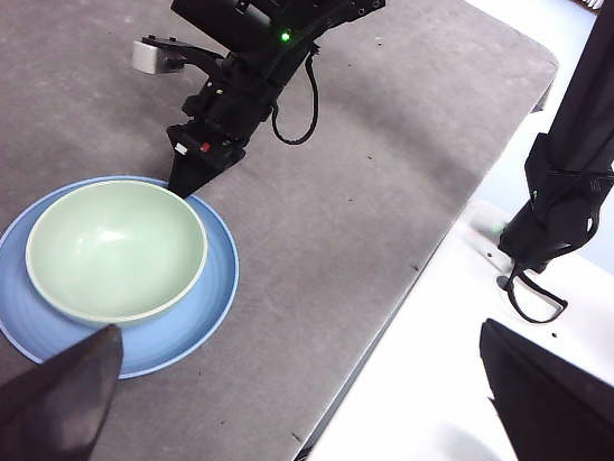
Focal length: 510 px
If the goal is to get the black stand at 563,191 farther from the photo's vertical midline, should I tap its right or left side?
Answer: left
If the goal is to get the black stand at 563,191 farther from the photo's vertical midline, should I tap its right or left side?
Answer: left
